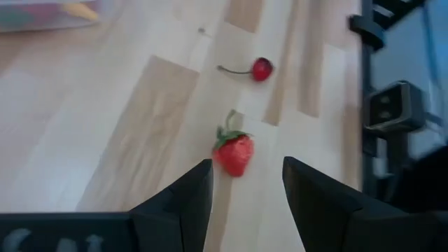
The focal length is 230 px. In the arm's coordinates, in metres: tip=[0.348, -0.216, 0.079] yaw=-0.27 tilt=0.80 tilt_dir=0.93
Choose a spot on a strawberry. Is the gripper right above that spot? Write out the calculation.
Strawberry: at (234, 152)
Going straight down, the gripper lands at: (203, 188)
Offset right in the image ≈ 0.015 m
Offset up in the image ≈ 0.024 m
Image right, in the arm's axes = (cos(yaw), sin(yaw)) = (cos(-0.27), sin(-0.27)) = (0.964, -0.267)
Image up, in the arm's axes = (-sin(yaw), cos(yaw)) = (0.267, 0.964)
Move = offset right * image right + offset up * image up = 0.015 * (0.964, -0.267) + 0.024 * (0.267, 0.964) = (0.021, 0.019) m
New position = tip + move = (0.348, -0.216) + (0.021, 0.019) = (0.369, -0.197) m
Distance to move = sqrt(0.021^2 + 0.019^2) = 0.028 m
Lined up (within 0.02 m)? 0.028 >= 0.02, so no
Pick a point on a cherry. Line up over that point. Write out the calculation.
Cherry: at (260, 69)
Going straight down, the gripper lands at: (203, 188)
Offset right in the image ≈ 0.046 m
Offset up in the image ≈ 0.110 m
Image right, in the arm's axes = (cos(yaw), sin(yaw)) = (cos(-0.27), sin(-0.27)) = (0.964, -0.267)
Image up, in the arm's axes = (-sin(yaw), cos(yaw)) = (0.267, 0.964)
Move = offset right * image right + offset up * image up = 0.046 * (0.964, -0.267) + 0.110 * (0.267, 0.964) = (0.074, 0.094) m
New position = tip + move = (0.348, -0.216) + (0.074, 0.094) = (0.422, -0.122) m
Distance to move = sqrt(0.074^2 + 0.094^2) = 0.120 m
Lined up already (within 0.02 m)? 0.120 >= 0.02, so no
